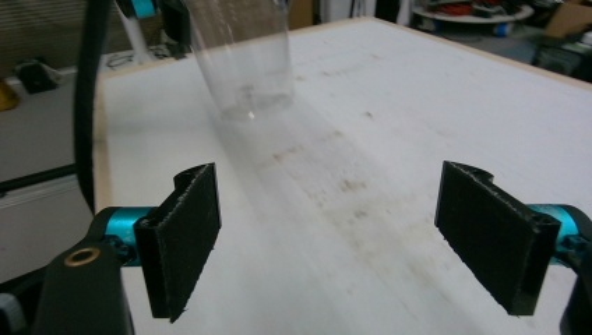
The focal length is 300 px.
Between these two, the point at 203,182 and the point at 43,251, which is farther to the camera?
the point at 43,251

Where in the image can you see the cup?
(245,63)

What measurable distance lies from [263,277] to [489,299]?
0.131m

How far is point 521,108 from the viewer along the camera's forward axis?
32.5cm

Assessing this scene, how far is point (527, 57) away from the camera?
2.016 metres

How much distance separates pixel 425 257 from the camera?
19.3 centimetres

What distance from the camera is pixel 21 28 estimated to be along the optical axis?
2021 millimetres

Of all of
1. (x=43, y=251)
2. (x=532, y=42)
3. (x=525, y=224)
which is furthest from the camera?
(x=532, y=42)

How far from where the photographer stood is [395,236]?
206mm

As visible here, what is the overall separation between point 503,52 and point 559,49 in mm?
1057

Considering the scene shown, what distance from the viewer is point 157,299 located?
6.7 cm

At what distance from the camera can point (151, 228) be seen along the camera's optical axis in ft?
0.211

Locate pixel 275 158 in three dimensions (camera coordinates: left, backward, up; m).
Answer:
(0.019, -0.281, 0.008)

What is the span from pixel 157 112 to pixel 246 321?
0.284m

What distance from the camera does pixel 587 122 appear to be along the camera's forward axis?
298 millimetres

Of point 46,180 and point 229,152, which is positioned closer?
point 229,152

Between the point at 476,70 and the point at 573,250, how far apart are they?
0.413m

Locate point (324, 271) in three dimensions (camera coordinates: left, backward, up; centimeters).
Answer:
(-1.8, -18.9, -6.5)
